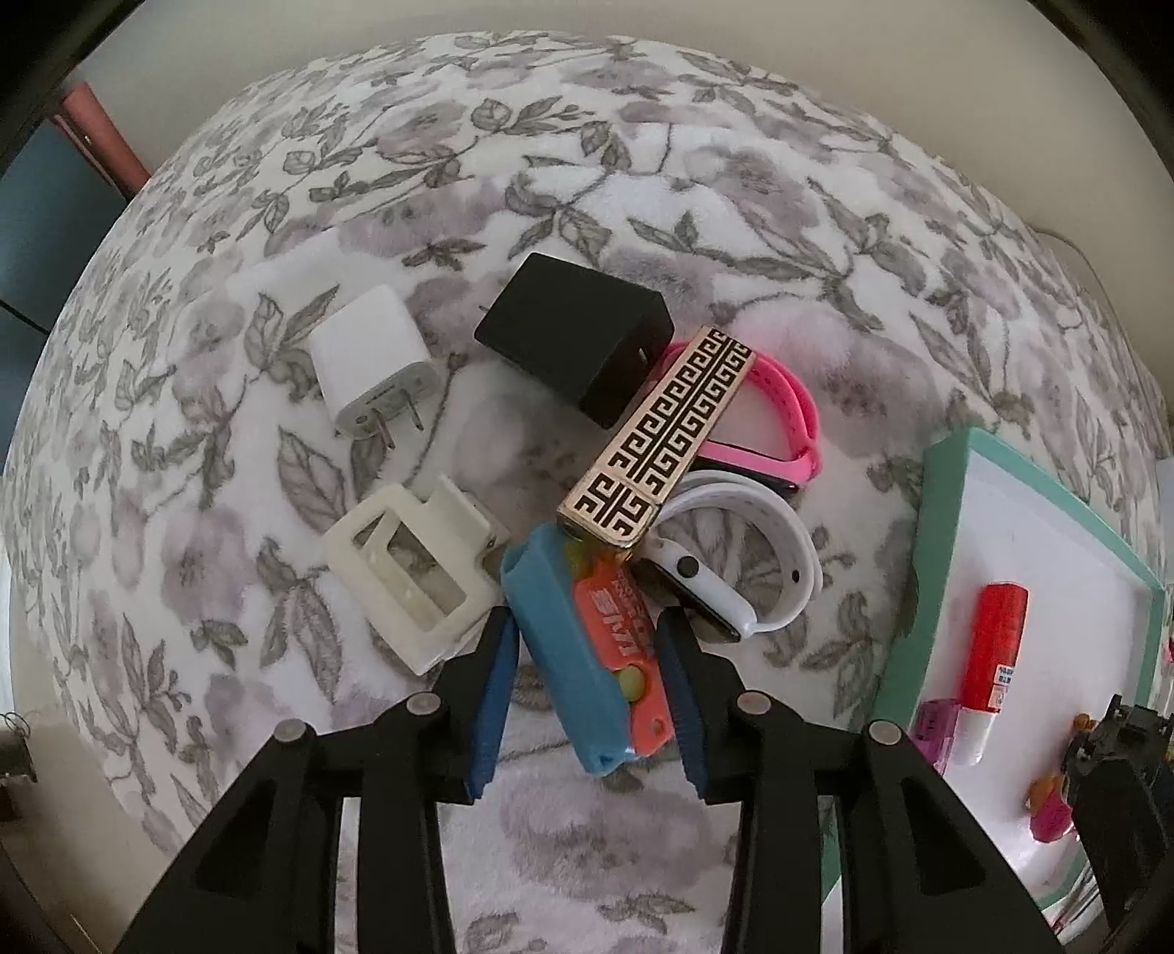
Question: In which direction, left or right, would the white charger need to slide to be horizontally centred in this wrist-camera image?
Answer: right

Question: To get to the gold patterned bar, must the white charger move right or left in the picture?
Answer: right

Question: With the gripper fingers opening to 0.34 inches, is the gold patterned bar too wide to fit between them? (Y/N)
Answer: Y

